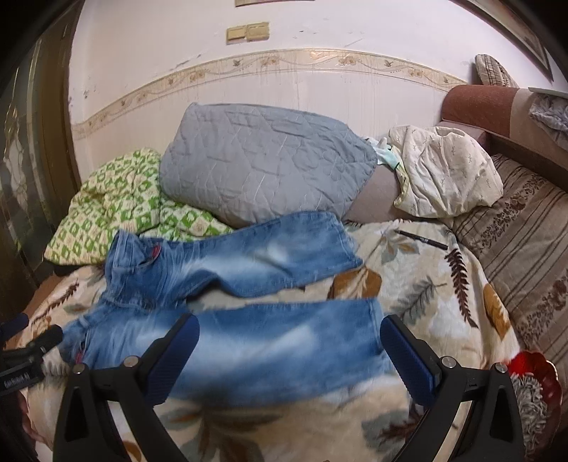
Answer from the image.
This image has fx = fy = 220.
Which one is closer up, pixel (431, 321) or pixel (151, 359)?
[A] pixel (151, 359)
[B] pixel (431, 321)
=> A
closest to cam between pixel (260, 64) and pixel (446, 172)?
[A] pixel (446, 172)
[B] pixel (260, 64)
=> A
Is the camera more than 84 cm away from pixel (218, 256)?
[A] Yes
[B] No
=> B
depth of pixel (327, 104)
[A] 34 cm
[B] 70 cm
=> B
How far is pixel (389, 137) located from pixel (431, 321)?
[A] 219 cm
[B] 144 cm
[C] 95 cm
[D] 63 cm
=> D
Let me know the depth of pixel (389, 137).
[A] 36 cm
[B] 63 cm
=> B
